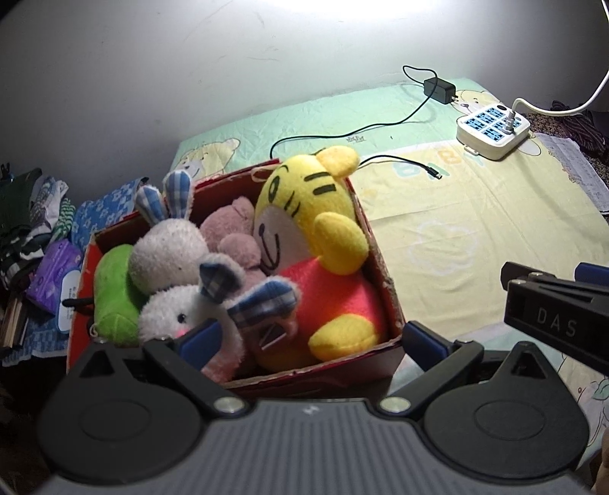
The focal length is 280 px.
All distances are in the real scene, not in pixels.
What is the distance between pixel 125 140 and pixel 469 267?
0.765 meters

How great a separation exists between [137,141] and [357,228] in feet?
2.181

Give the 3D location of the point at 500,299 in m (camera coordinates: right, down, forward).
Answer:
(0.213, 0.054, 0.270)

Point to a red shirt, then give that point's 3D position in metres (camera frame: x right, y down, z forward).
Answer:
(342, 295), at (0.019, 0.029, 0.192)

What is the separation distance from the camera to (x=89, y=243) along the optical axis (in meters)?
0.249

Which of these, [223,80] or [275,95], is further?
[275,95]

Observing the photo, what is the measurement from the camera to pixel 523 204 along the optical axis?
0.334 meters

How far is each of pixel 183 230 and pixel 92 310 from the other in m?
0.146

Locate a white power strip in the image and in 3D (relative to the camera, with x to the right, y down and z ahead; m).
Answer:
(493, 129), at (0.311, -0.215, 0.388)

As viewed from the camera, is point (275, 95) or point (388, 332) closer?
point (388, 332)

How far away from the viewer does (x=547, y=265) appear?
27.5 centimetres

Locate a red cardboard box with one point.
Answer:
(384, 274)

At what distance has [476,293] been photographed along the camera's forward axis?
28.2 centimetres

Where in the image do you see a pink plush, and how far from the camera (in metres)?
(236,236), 0.226 metres

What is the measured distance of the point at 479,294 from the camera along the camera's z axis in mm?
280

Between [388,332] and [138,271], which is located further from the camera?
[138,271]

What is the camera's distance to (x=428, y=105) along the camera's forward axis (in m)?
0.508

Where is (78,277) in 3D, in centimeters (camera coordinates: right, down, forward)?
(-48.4, 4.9, 43.0)

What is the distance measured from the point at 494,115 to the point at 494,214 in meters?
0.238

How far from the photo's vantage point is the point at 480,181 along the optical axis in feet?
1.217

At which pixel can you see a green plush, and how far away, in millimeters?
[114, 293], 213 millimeters

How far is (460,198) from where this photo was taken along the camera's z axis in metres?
0.359
